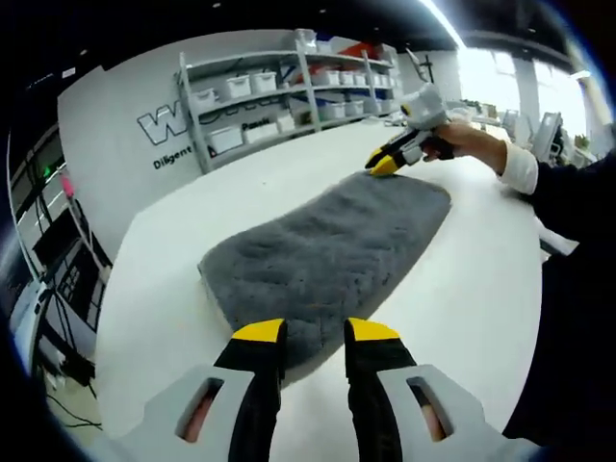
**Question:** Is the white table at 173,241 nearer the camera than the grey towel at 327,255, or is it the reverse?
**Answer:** the grey towel

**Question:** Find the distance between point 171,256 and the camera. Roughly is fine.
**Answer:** 31 cm

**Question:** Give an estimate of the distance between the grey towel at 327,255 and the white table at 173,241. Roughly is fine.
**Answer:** 35 cm

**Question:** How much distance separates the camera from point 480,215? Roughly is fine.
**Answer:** 23 cm

